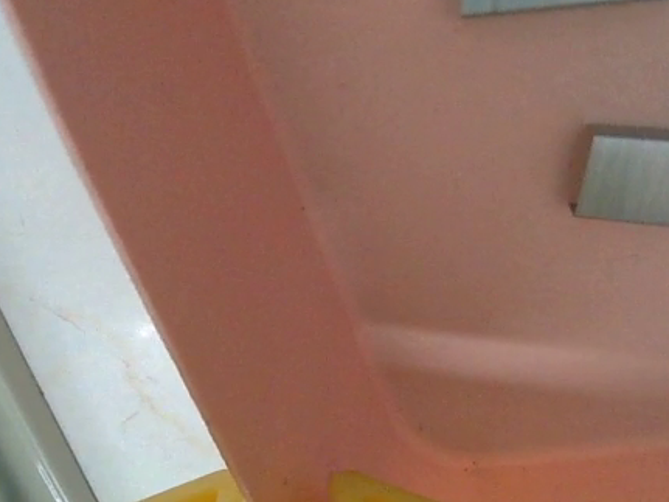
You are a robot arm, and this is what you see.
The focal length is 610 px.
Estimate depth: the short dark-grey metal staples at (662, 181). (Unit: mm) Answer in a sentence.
It's about 91 mm away.
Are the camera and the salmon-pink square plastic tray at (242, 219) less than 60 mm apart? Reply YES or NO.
NO
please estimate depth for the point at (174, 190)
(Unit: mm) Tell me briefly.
74 mm, roughly.
